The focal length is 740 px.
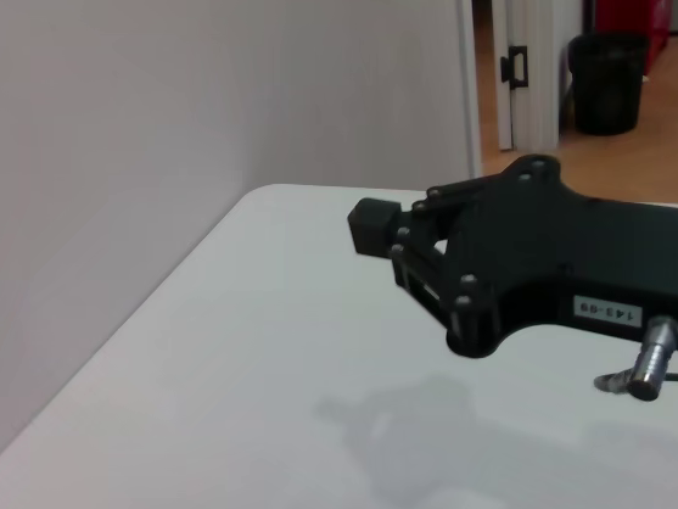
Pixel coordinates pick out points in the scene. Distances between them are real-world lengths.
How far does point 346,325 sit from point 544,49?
1805mm

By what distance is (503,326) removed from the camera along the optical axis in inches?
9.23

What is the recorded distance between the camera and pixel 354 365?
0.470 meters

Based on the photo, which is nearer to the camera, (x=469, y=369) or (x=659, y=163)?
(x=469, y=369)

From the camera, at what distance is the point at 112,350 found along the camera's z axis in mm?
533

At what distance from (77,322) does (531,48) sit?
73.48 inches

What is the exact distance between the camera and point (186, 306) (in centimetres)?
56.2

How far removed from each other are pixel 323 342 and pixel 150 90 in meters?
0.229

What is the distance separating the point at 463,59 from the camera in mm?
1300

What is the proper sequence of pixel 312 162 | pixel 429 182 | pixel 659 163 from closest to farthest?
pixel 312 162, pixel 429 182, pixel 659 163

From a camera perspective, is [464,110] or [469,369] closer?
[469,369]

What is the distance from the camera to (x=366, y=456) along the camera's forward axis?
1.335 feet

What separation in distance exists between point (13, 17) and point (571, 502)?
1.322ft

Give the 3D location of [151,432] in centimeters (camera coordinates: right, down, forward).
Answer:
(-11.5, 11.0, 45.5)

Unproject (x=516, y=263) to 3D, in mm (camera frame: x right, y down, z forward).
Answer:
(56, 3, 235)

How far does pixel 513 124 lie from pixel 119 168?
6.152ft

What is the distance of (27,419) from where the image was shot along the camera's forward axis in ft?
1.559

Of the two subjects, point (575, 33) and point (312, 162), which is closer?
point (312, 162)

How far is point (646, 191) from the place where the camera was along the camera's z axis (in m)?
1.951

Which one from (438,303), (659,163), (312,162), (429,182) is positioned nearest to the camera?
(438,303)

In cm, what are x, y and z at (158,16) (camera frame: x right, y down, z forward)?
(-13.3, -17.6, 55.3)

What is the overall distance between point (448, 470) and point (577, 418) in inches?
3.01

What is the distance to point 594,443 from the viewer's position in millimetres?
385
